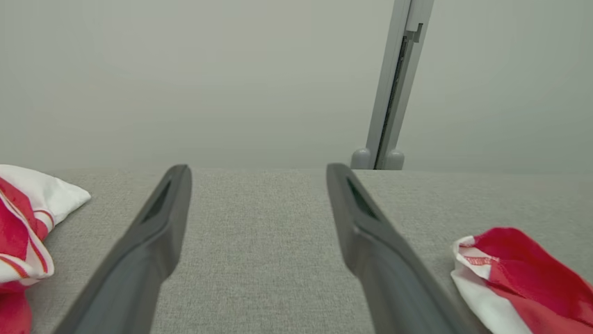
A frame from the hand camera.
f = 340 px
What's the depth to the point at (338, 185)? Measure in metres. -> 0.097 metres.
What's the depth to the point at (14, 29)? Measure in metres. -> 0.571 metres.
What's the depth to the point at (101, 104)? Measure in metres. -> 0.663 metres.
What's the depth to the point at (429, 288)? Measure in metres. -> 0.068 metres.
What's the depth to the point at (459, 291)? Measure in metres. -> 0.255 metres.
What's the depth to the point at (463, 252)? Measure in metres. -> 0.264 metres.
